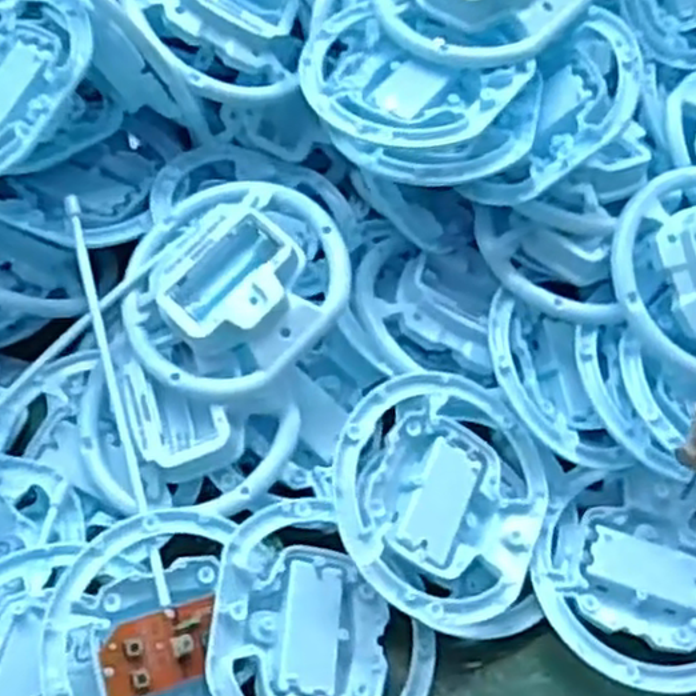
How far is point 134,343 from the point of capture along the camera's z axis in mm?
408

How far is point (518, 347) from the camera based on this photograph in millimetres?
423

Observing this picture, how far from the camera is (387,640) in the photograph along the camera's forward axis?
38.8cm

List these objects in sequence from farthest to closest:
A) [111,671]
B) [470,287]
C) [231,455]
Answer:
[470,287] > [231,455] > [111,671]

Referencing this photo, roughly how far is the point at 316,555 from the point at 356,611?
0.103ft

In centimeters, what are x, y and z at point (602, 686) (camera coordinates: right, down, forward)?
(10.9, 14.5, 38.6)

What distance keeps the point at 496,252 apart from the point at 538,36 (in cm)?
10.1

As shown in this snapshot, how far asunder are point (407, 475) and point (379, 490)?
0.070 ft

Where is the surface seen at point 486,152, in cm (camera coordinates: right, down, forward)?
(6.3, -8.9, 40.2)

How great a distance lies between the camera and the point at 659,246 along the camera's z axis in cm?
40.3

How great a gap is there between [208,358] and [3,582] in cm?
12.5

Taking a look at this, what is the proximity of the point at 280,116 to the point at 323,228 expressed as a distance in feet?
0.34

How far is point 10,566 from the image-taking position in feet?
1.25

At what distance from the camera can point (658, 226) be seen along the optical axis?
404 mm

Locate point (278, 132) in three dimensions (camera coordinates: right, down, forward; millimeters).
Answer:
(-37, -115, 477)

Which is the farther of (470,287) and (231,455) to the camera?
(470,287)

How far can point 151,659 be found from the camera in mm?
359

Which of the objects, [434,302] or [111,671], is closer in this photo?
[111,671]

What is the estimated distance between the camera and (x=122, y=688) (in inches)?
13.81

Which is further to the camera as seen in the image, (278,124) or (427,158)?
(278,124)

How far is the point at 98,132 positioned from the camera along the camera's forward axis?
1.490 ft

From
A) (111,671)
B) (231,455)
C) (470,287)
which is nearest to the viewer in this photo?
(111,671)

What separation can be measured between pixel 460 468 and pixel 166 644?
14.3cm
